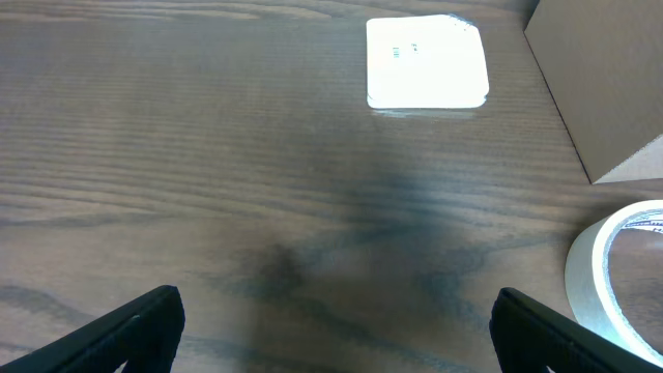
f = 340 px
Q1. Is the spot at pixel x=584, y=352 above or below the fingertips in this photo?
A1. below

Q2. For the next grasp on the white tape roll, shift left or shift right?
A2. right

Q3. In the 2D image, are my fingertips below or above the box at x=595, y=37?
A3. below

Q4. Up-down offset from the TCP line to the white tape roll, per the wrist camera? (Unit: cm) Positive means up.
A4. -4.8

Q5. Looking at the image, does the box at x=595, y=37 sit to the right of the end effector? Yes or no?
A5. yes

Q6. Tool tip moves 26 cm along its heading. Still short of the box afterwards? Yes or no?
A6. no

